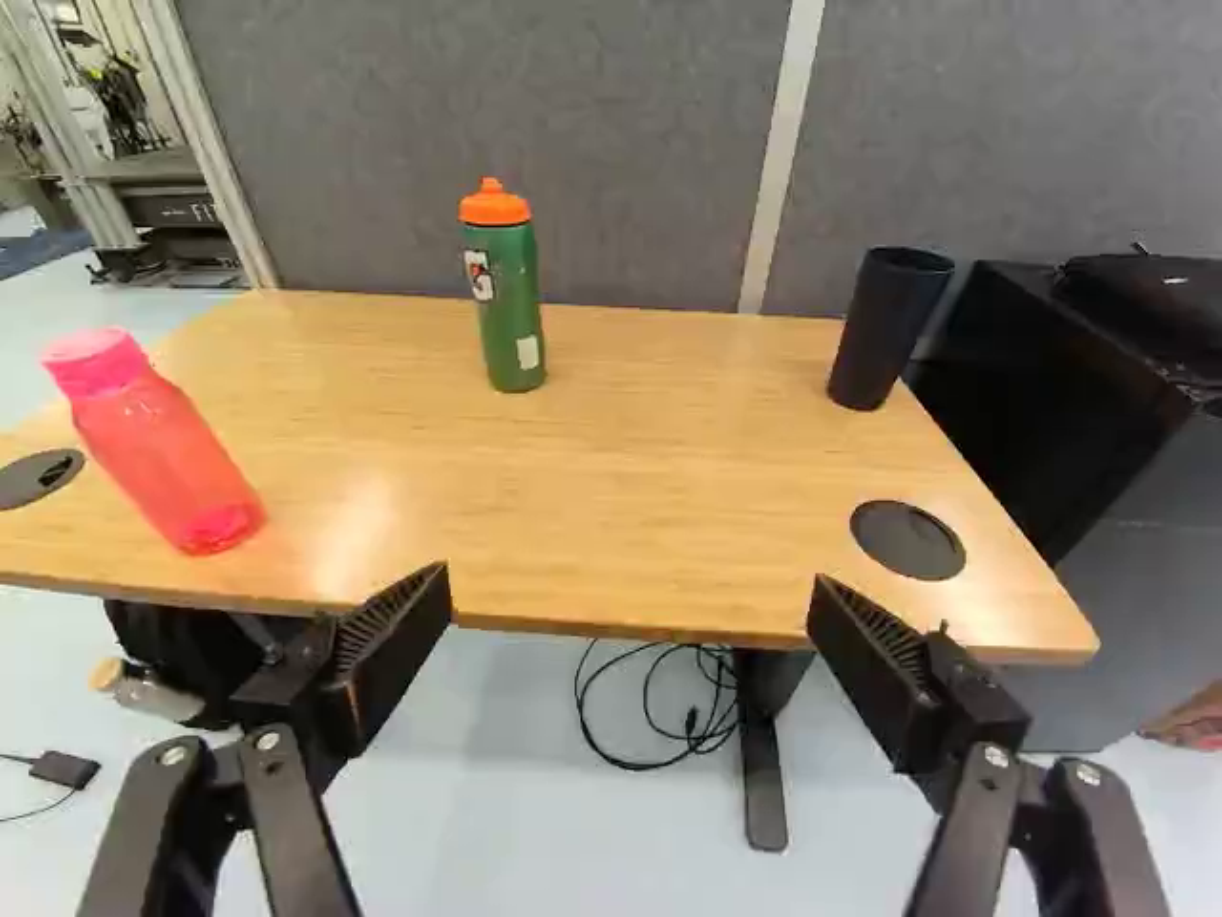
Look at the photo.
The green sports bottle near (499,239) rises 8.1 in from the tabletop.
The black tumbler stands 6.6 in high.
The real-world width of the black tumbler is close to 3.1 in.
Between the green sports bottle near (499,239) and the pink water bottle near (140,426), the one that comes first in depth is the pink water bottle.
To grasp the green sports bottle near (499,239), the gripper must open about 2.7 in.
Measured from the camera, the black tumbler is 18.6 in away.
